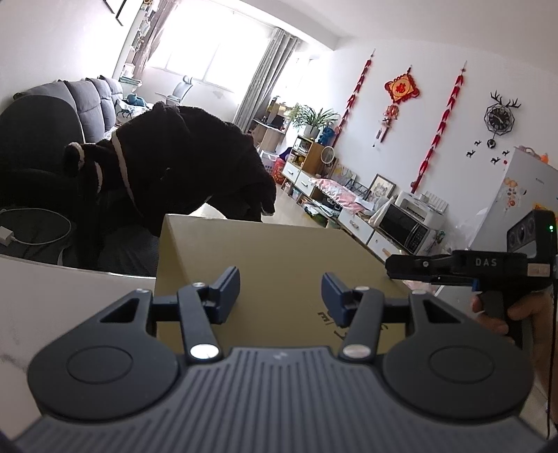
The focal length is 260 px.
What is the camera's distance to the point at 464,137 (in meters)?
1.662

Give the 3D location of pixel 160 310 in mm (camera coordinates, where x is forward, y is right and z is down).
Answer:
(84, -44, 34)

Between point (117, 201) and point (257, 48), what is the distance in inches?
172.74

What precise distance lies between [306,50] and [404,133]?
2619mm

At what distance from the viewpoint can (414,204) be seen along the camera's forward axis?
1773mm

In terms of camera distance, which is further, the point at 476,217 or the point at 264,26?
the point at 264,26

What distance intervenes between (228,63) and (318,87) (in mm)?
1728

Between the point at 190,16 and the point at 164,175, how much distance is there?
4299mm

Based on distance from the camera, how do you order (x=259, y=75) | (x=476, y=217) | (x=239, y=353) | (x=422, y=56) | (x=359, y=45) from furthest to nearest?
(x=259, y=75) → (x=359, y=45) → (x=422, y=56) → (x=476, y=217) → (x=239, y=353)

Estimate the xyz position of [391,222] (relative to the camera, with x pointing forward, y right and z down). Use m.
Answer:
(1.901, 0.849, 0.033)

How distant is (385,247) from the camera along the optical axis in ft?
6.335

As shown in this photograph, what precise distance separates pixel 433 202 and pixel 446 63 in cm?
135.0

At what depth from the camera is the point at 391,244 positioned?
1885 mm

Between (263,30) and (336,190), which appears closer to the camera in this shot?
(336,190)

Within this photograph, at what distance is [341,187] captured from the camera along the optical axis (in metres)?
2.609

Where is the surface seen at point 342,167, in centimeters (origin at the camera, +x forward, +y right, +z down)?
(283.1, 67.4, -57.4)

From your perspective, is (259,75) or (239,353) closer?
(239,353)

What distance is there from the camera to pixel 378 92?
244.7 cm

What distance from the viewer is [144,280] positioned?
0.840ft

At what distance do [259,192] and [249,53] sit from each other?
409.7 cm

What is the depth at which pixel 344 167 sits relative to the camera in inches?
110.43

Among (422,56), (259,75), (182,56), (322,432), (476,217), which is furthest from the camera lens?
(259,75)

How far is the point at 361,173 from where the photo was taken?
2.590 m
